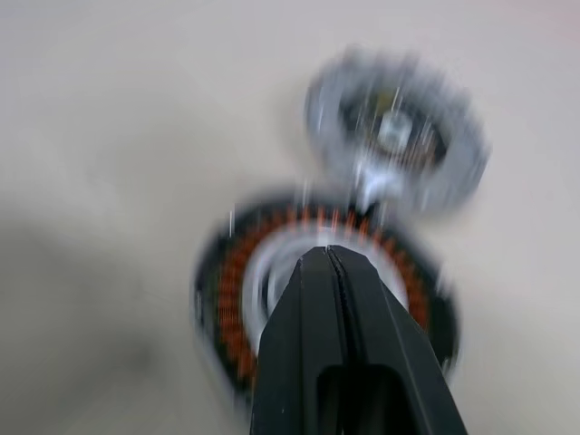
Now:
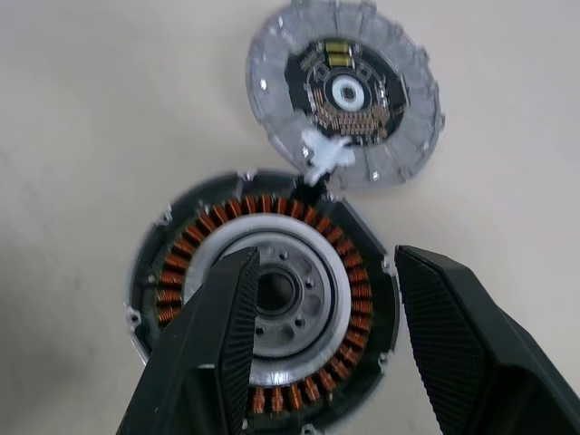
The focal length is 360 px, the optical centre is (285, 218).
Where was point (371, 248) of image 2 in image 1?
[426, 261]
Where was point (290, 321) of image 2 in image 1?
hidden
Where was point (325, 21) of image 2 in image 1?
[371, 81]
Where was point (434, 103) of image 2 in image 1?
[475, 141]
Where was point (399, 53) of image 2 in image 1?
[437, 103]
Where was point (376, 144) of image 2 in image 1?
[423, 174]
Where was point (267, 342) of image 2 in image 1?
hidden
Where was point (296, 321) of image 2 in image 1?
hidden
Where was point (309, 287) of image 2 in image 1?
hidden
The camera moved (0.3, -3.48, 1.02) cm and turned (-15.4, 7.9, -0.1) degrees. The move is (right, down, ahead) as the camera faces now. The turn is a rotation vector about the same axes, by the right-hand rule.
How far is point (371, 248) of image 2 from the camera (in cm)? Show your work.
In image 1: (426, 261)
Lens distortion: small
Without the rotation = (426, 261) rotated by (15.4, -7.9, 0.1) degrees = (372, 164)
Disparity in y = 164 - 248 = -84 px
Pixels from centre = 164 - 218 = -54 px
Depth = (focal length * move down - pixels from centre * move ahead) / disparity = (360 * (-3.48) - (-54) * 1.02) / (-84) = (-1252.8 - (-55.08)) / (-84) = -1197.72 / (-84) = 14.3 cm
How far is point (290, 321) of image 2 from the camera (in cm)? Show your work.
In image 1: hidden, so can't triangulate
Estimated depth ≈ 12.5 cm
